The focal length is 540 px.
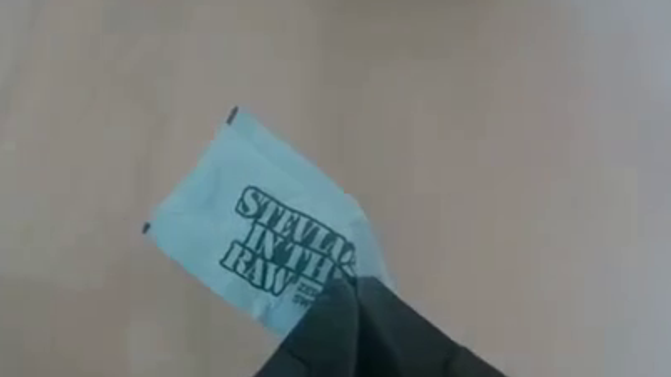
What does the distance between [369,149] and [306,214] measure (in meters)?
0.08

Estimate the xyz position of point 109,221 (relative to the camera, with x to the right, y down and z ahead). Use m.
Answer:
(-0.062, 0.009, 0.143)

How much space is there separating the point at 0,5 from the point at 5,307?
8.9 centimetres

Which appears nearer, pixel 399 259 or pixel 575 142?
pixel 399 259

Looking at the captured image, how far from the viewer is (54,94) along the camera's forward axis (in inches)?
5.91

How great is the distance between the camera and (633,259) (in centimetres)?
21.7

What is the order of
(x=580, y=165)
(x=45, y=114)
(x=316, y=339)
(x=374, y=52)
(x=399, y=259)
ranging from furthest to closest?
(x=580, y=165)
(x=374, y=52)
(x=399, y=259)
(x=45, y=114)
(x=316, y=339)

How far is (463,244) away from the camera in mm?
188

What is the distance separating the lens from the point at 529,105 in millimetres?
226

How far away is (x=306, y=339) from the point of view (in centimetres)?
7.7

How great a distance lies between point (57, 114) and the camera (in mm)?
148

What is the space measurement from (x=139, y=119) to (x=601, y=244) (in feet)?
0.57

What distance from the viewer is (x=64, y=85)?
152 millimetres

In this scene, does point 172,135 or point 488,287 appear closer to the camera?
point 172,135

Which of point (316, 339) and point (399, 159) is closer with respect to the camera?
point (316, 339)

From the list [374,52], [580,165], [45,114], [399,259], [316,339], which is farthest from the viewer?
[580,165]

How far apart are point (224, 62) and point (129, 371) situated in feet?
0.33

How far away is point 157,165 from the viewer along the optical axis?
0.15 m

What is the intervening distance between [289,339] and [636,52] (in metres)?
0.25

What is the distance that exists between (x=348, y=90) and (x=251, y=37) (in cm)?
3.8

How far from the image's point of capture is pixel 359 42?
0.20m

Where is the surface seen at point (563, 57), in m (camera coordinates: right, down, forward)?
(0.097, -0.056, 0.245)

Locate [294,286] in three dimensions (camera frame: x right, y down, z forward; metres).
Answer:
(-0.009, 0.020, 0.111)
